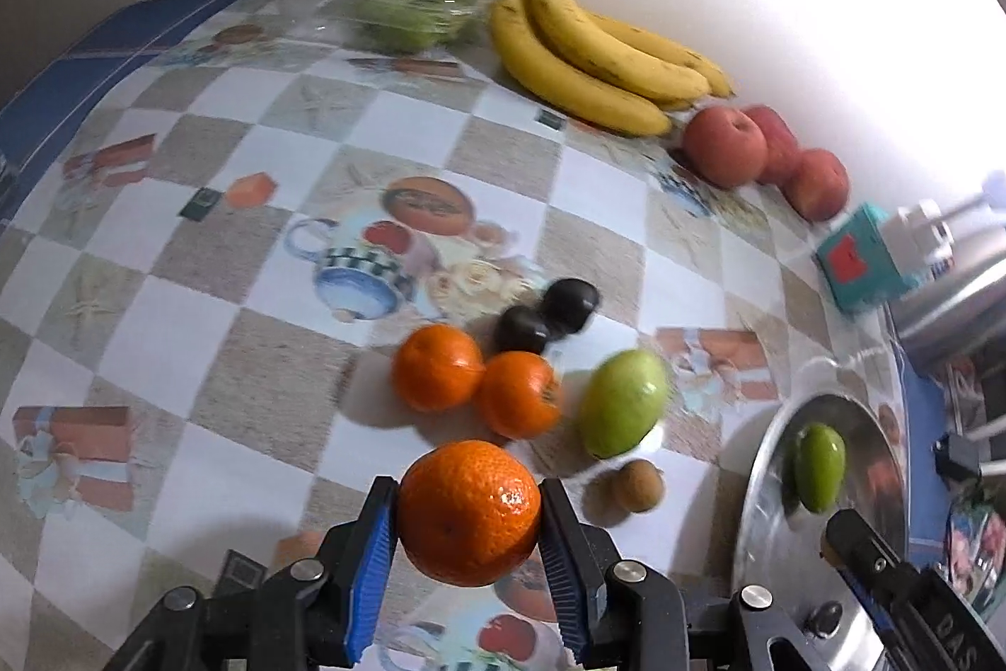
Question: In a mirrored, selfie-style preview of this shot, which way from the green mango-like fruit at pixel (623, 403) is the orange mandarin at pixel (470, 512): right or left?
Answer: Right.

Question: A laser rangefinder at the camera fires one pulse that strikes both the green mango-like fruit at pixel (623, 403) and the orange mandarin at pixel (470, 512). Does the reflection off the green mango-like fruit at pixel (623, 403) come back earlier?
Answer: No.

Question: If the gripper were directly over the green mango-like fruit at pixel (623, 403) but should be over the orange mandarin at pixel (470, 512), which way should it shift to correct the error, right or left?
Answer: Left.

